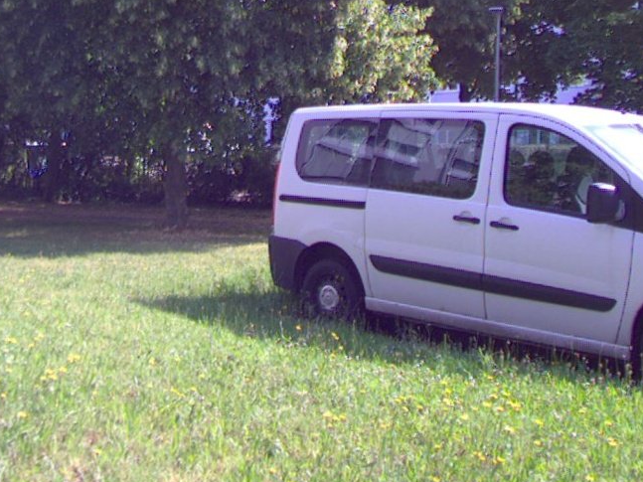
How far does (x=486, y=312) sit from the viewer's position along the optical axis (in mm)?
7445

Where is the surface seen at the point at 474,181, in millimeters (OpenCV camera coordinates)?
(1085, -423, 7458)

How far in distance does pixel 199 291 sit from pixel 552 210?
126 inches

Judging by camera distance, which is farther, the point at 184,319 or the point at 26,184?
the point at 26,184

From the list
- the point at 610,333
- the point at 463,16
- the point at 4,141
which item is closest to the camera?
the point at 610,333

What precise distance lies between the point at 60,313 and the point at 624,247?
12.6 feet

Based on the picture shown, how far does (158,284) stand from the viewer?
975 cm

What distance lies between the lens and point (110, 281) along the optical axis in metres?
9.79

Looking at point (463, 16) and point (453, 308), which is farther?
point (463, 16)

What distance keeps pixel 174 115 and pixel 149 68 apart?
1724 mm

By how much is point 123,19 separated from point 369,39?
3783 millimetres

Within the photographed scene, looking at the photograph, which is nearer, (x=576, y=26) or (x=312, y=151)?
(x=312, y=151)

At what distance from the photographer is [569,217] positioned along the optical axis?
697 cm

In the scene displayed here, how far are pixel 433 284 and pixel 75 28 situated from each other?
950 centimetres

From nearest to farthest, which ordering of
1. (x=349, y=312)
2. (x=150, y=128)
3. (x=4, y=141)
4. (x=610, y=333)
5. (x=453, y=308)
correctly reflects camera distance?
1. (x=610, y=333)
2. (x=453, y=308)
3. (x=349, y=312)
4. (x=150, y=128)
5. (x=4, y=141)

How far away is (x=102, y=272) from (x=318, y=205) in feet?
11.4

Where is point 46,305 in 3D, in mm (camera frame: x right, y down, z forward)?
(-2043, 475, 7163)

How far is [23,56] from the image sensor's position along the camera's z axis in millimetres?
15753

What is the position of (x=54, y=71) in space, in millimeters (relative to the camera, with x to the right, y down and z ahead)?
(-4373, -2666, 15642)

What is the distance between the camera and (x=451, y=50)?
25750mm

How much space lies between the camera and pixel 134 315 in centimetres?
731

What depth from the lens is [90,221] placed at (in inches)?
808

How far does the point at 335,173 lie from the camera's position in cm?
860
